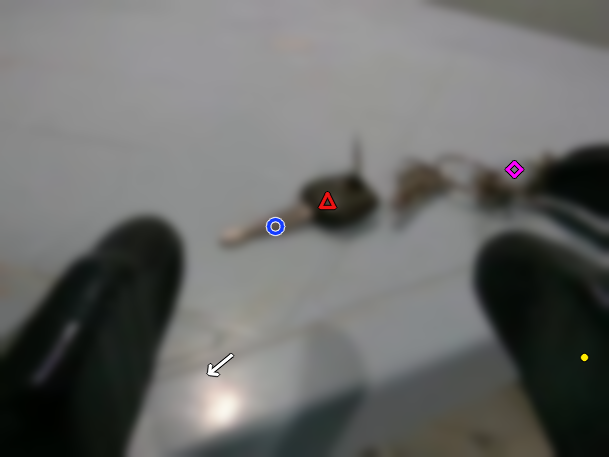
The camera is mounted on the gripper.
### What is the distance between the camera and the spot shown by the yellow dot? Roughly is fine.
approx. 7 cm

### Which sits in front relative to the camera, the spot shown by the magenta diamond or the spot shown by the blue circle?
the spot shown by the blue circle

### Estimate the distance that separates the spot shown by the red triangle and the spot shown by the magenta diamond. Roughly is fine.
approx. 12 cm

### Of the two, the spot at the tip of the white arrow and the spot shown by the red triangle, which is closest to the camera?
the spot at the tip of the white arrow

